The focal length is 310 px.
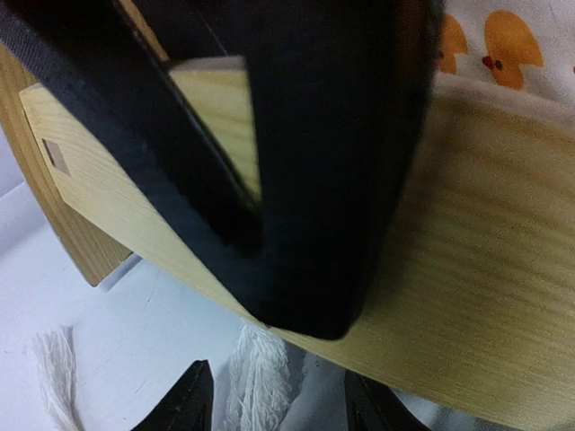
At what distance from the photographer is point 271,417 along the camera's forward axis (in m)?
0.096

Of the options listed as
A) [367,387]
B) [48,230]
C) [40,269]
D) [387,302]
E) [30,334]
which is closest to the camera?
[387,302]

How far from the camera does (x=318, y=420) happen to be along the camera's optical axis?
9.4cm

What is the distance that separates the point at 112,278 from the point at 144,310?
1.37 inches

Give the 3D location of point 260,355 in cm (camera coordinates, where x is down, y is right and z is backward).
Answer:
(5.6, -0.8, -11.6)

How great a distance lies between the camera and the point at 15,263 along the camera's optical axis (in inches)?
6.70

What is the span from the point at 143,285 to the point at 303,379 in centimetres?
9.6

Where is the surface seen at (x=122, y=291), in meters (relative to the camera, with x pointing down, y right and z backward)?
(0.040, -0.085, -0.148)

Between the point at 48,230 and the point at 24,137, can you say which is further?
the point at 48,230

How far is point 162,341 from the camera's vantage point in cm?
12.4

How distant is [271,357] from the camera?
0.376ft

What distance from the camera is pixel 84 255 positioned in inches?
5.13

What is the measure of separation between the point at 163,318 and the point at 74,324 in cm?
5.4

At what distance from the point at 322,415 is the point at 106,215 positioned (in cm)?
10.1

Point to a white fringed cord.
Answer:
[256,372]

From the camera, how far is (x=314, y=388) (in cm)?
10.4

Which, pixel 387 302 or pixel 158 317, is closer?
pixel 387 302

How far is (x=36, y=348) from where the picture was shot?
4.67 inches
